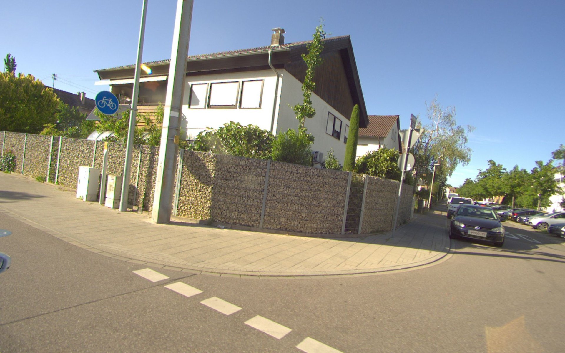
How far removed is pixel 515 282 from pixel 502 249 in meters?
5.37

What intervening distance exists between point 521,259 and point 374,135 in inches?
882

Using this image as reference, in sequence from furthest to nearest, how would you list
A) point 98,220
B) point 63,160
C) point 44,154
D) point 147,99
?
1. point 147,99
2. point 44,154
3. point 63,160
4. point 98,220

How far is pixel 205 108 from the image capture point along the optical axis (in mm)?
14206

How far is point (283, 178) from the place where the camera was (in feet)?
25.7

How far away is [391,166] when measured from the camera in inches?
444

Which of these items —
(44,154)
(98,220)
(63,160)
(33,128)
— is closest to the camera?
(98,220)

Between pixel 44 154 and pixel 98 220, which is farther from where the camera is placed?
pixel 44 154

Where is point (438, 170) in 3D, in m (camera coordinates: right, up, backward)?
(17.20, 1.46, -32.18)

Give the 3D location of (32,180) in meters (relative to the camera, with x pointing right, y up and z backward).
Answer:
(-10.49, 0.15, -12.14)

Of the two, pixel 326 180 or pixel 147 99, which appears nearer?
pixel 326 180

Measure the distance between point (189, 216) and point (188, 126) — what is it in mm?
8089

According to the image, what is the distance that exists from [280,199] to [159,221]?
312cm

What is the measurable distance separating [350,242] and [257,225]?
2650mm

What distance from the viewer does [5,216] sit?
21.4 feet

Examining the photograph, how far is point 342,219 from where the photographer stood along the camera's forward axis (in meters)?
8.51

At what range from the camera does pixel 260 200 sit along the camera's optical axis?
7804mm

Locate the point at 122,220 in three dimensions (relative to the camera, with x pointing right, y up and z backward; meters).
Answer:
(-4.10, -0.89, -7.39)

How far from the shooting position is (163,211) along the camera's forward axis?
7320 millimetres

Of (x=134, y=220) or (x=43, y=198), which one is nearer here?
(x=134, y=220)

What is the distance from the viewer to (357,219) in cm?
887

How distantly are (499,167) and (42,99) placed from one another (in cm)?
8243

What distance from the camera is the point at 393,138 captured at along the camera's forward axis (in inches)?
1362
